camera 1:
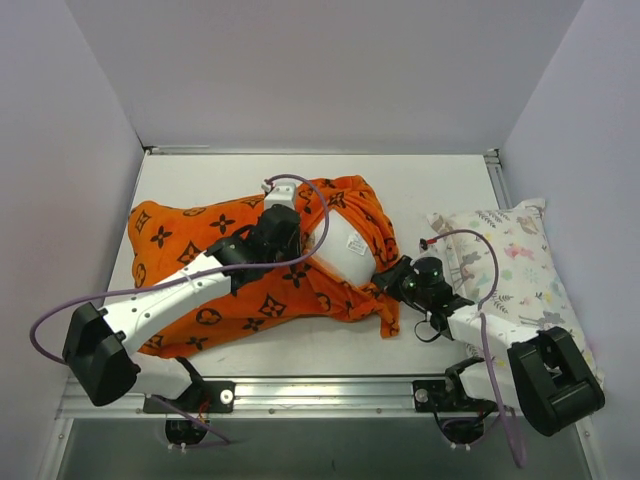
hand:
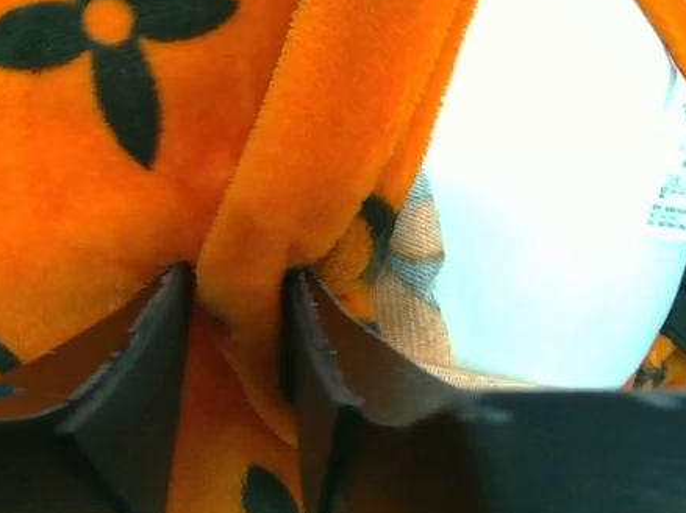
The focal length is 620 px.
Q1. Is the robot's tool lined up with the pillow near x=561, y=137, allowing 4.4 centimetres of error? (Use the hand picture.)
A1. nope

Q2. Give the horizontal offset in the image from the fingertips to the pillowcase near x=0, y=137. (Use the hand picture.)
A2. 5.4 centimetres to the left

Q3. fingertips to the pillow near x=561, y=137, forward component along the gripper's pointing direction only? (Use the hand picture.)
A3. approximately 4.0 centimetres

